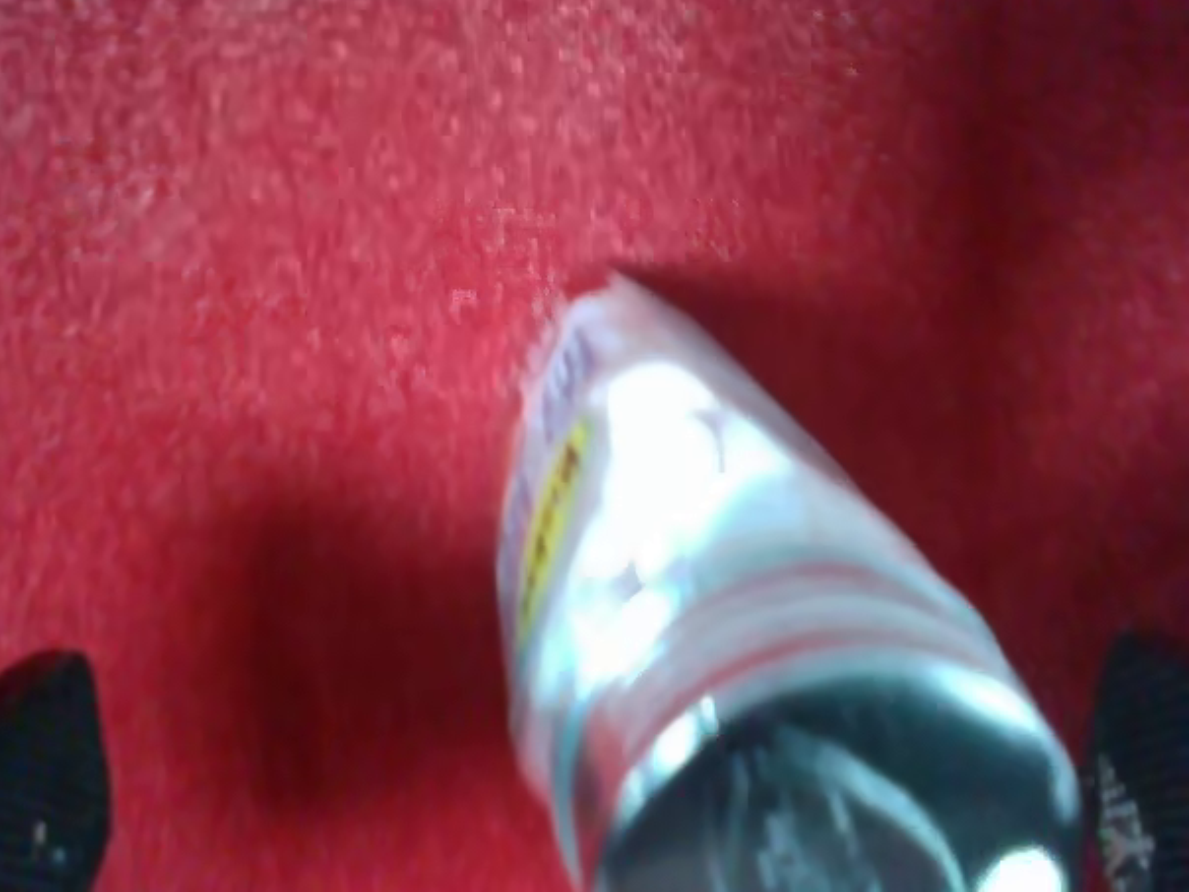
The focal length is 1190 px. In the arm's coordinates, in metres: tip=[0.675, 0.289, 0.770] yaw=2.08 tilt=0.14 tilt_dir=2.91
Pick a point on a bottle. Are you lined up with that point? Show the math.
Bottle: at (762, 703)
Spot straight below the gripper: (568, 575)
Error right in the image ≈ 0.003 m
Error up in the image ≈ 0.029 m (as if seen from straight overhead; perspective puts the point's pixel below the landing spot)
Image right, in the arm's axes = (cos(yaw), sin(yaw)) = (cos(2.08), sin(2.08)) = (-0.487, 0.873)
Image up, in the arm's axes = (-sin(yaw), cos(yaw)) = (-0.873, -0.487)
Move = error right × image right + error up × image up = 0.003 × (-0.487, 0.873) + 0.029 × (-0.873, -0.487) = (-0.027, -0.012) m
Target = tip + move = (0.675, 0.289) + (-0.027, -0.012) = (0.648, 0.277) m
Distance to move = √((-0.027)² + (-0.012)²) = 0.030 m
Lined up (within 0.02 m)? 0.030 ≥ 0.02, so no
